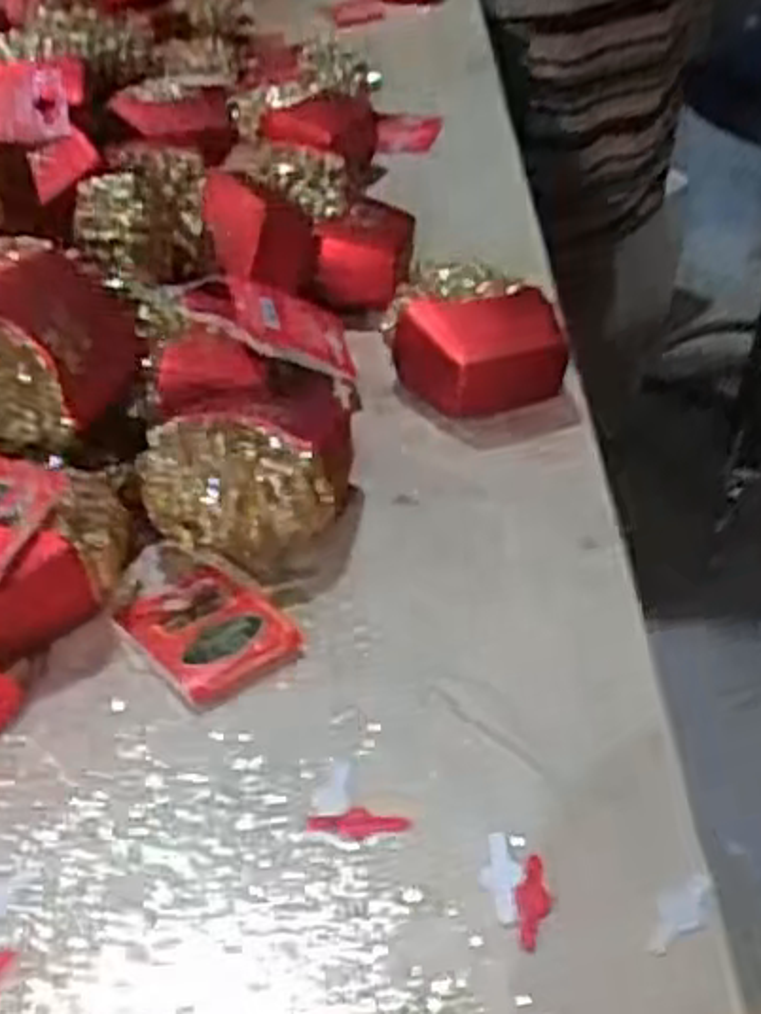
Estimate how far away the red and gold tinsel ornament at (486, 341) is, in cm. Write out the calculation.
Edge pixels: (385, 341), (566, 341)
True size ≈ 8.2 cm
Apparent size = 566 − 385 = 181 px
Focal length ≈ 1210 px
Distance from the camera = focal length × true size / apparent size = 1210 × 8.2 / 181 = 54.8 cm
